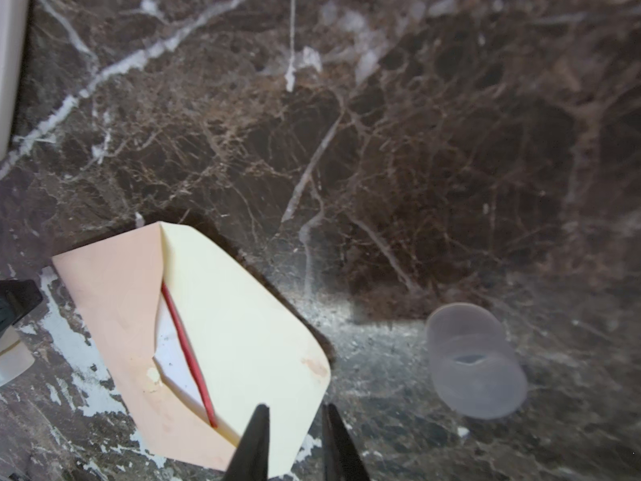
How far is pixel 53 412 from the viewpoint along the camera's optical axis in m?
0.242

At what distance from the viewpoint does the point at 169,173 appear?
0.122 m

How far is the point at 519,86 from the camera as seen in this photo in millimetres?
83

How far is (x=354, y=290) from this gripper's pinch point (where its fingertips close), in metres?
0.045

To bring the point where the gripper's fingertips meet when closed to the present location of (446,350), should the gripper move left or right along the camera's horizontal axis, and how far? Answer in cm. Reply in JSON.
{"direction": "right", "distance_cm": 5.1}

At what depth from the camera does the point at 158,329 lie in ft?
0.505

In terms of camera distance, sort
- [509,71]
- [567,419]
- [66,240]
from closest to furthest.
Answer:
1. [509,71]
2. [567,419]
3. [66,240]

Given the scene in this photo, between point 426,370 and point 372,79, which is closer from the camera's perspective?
point 372,79

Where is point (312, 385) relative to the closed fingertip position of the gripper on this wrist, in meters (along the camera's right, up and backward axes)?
(0.006, -0.017, -0.042)

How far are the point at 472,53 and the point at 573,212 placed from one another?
0.177 ft

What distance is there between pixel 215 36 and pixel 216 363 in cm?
14.9

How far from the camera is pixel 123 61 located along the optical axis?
111mm

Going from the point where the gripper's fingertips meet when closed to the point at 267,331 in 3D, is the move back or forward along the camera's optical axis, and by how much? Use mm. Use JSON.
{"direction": "forward", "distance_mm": 39}

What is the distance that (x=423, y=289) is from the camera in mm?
108

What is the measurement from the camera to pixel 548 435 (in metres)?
0.113

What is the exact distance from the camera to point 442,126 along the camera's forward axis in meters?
0.090

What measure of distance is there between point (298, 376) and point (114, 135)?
14.6cm

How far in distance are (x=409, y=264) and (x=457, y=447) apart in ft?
0.276

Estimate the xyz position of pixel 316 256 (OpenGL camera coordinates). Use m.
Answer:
(-0.002, -0.007, -0.115)

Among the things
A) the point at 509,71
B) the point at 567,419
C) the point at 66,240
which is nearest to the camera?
the point at 509,71

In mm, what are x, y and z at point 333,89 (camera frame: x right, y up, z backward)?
(4, 49, -95)

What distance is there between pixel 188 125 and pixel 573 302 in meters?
0.155

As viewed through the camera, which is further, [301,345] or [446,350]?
[301,345]

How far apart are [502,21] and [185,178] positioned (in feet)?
0.405

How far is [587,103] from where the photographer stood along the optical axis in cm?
8.1

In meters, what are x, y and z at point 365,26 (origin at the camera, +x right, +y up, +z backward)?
(0.014, 0.063, -0.087)
